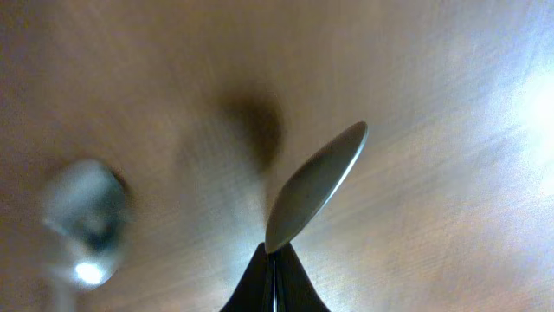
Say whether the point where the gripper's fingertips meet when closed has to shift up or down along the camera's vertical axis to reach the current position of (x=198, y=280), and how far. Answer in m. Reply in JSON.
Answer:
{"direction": "down", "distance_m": 0.019}

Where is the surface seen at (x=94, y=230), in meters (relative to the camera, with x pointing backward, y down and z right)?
(-0.112, 0.030, -0.074)

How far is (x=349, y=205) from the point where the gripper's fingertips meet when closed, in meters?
0.032

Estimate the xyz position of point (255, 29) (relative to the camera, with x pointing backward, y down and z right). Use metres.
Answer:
(-0.083, -0.038, -0.007)

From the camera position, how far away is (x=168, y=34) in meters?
0.084

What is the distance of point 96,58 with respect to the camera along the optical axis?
88 mm

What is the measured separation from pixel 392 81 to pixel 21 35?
11.6cm

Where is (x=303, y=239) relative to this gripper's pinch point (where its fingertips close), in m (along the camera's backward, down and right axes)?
(-0.014, -0.002, 0.011)

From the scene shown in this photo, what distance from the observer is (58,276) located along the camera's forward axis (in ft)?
0.404

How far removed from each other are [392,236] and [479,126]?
0.048 metres

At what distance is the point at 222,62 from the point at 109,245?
0.089 m

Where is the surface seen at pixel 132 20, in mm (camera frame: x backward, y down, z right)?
(-84, -41, -44)

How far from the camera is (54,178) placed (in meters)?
0.105

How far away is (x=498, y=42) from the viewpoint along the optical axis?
8.1 cm

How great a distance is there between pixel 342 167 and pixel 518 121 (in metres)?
0.062

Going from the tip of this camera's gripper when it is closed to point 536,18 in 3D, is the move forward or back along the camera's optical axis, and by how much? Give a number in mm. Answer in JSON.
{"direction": "back", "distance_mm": 17}

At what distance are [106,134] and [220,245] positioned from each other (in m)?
0.058

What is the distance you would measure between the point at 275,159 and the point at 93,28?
6.9cm

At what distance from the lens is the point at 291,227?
0.081 metres

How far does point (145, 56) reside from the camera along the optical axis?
0.087m

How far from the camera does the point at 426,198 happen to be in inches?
3.94

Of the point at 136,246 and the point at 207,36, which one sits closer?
the point at 207,36

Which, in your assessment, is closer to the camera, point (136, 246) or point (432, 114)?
point (432, 114)

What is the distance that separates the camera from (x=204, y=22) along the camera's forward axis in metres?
0.083

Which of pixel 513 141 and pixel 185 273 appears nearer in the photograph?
pixel 513 141
